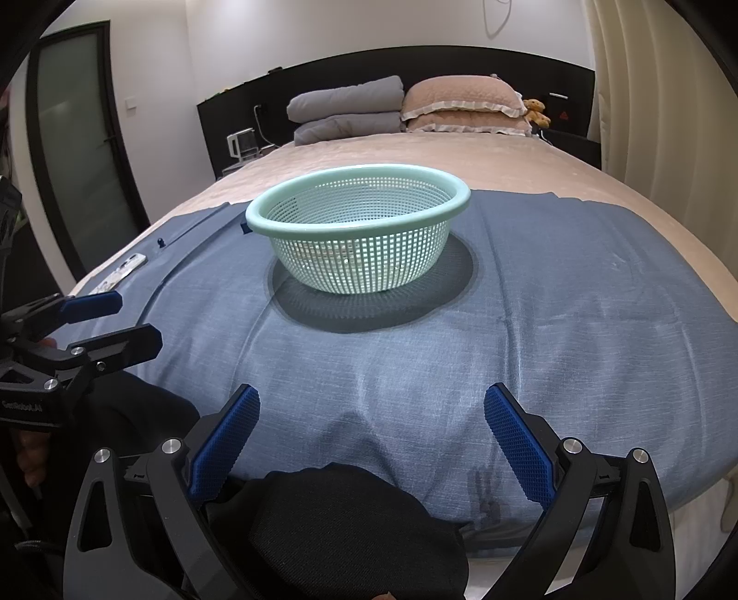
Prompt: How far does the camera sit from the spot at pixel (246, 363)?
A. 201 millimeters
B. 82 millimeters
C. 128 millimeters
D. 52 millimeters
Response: A. 201 millimeters

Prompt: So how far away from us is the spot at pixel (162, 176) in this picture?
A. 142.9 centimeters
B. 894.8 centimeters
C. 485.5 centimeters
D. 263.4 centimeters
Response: A. 142.9 centimeters

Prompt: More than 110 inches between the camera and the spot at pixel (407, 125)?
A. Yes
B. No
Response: B. No

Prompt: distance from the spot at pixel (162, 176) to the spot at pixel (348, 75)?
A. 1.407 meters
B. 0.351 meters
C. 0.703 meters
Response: A. 1.407 meters

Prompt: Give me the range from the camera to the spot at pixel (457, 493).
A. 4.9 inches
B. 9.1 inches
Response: A. 4.9 inches

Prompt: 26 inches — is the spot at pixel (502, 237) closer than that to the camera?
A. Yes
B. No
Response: A. Yes

